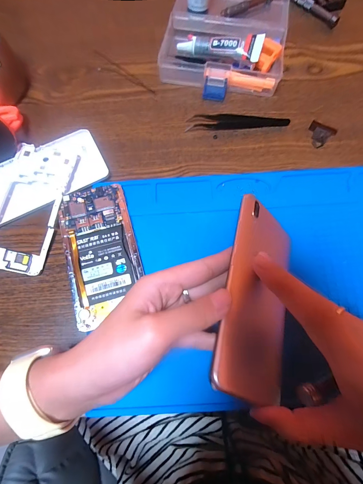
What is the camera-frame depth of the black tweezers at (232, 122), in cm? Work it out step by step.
Opposite edges: (190, 121), (290, 121)
True size across the view ≈ 11.8 cm
Size in pixels = 290 − 190 = 100 px
Focal length ≈ 240 px
Depth = focal length × true size ÷ size in pixels = 240 × 11.8 ÷ 100 = 28.3 cm
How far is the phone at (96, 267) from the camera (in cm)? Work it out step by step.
Opposite edges: (71, 193), (94, 329)
True size across the view ≈ 13.8 cm
Size in pixels = √((94 − 71)² + (329 − 193)²) = 138 px
Depth = focal length × true size ÷ size in pixels = 240 × 13.8 ÷ 138 = 24.0 cm
